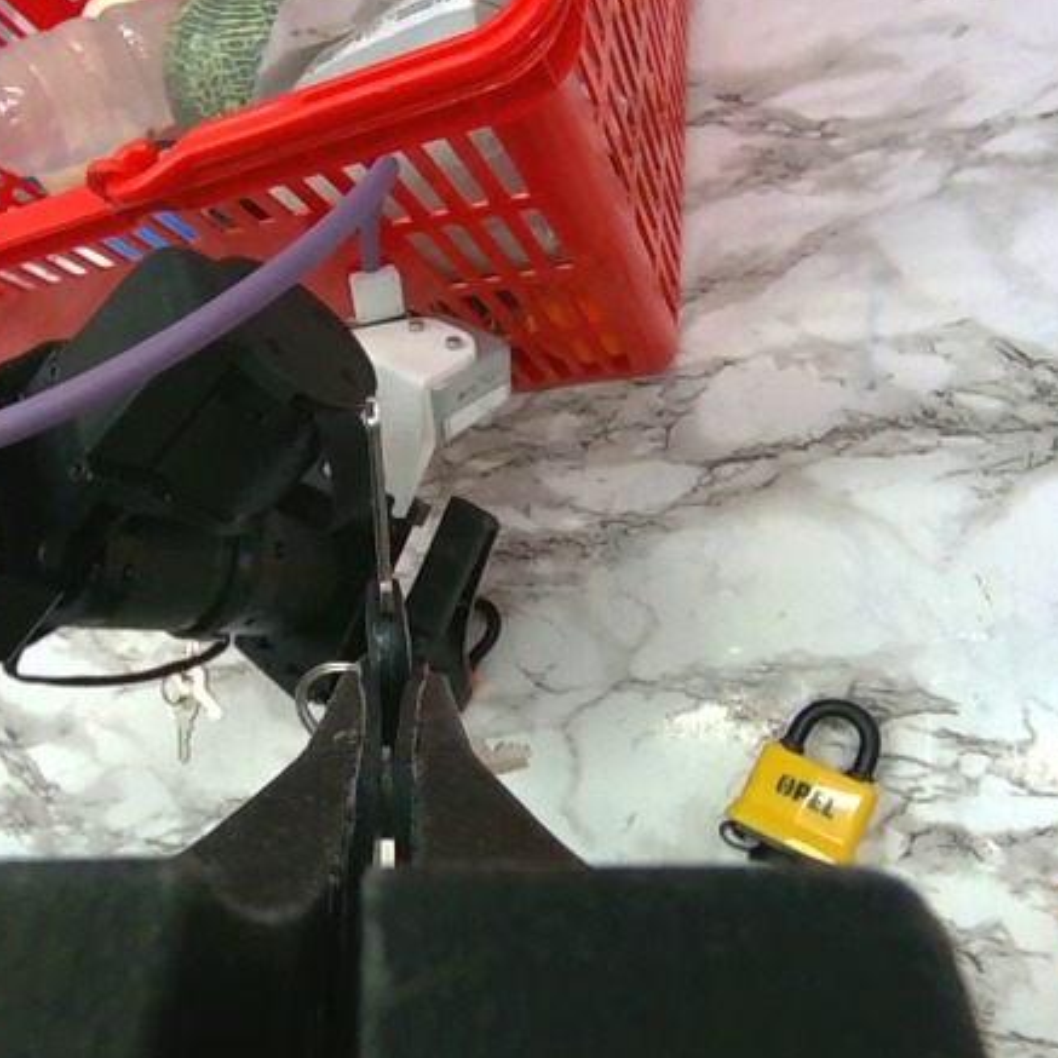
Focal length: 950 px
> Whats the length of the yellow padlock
roughly 0.066 metres
